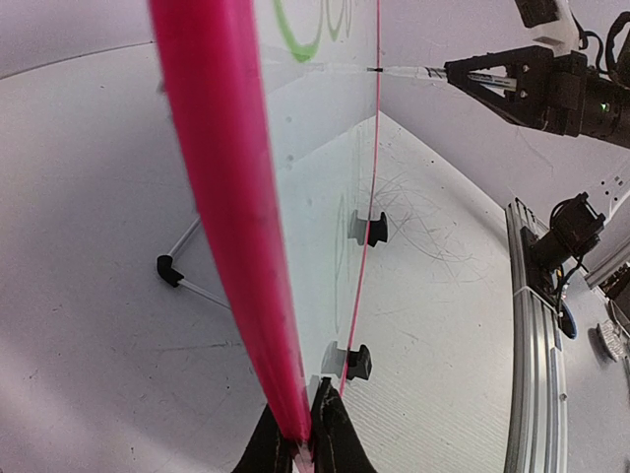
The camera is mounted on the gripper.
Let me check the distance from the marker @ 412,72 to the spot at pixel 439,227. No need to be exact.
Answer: 10 in
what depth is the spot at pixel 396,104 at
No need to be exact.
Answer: 27 in
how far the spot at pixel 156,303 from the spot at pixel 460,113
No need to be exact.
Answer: 26 in
